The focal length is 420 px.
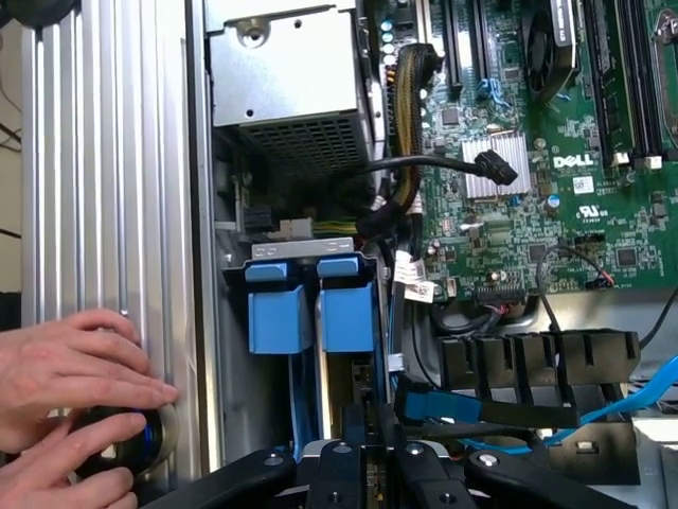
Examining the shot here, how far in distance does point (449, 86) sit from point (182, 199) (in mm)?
243

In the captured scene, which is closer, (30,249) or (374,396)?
(374,396)

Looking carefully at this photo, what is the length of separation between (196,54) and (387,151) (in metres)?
0.177

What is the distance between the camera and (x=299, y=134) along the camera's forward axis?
0.193m

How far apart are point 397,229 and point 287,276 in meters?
0.124

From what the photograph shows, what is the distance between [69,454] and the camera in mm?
263

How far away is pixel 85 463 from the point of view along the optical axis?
294mm

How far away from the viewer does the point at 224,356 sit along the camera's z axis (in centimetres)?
18.2

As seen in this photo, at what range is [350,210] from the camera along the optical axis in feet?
0.991

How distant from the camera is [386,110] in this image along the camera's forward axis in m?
0.314

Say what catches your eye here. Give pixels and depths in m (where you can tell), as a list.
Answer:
- ribbed case wall (105,160): 0.383 m
- blue cable (637,397)
- disk (349,317): 0.176 m
- round dark knob (136,441): 0.311 m

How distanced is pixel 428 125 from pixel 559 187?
106 mm

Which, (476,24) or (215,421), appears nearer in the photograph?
(215,421)

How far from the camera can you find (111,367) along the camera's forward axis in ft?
0.985

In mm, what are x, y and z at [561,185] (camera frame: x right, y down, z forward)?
(162, -54, 300)

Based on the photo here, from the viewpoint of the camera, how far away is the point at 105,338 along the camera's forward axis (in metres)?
0.305

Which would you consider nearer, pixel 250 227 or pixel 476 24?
pixel 250 227

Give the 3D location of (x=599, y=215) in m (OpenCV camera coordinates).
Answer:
(0.186, -0.031, 0.295)
